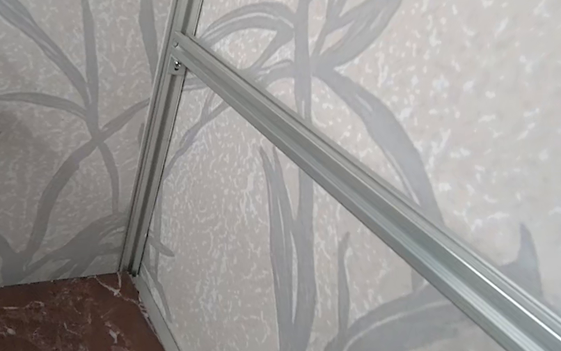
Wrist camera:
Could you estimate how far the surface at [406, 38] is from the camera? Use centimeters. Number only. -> 42.0
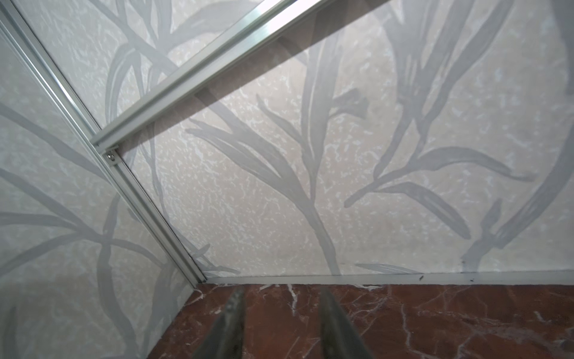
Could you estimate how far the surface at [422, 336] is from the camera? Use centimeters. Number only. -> 25.1
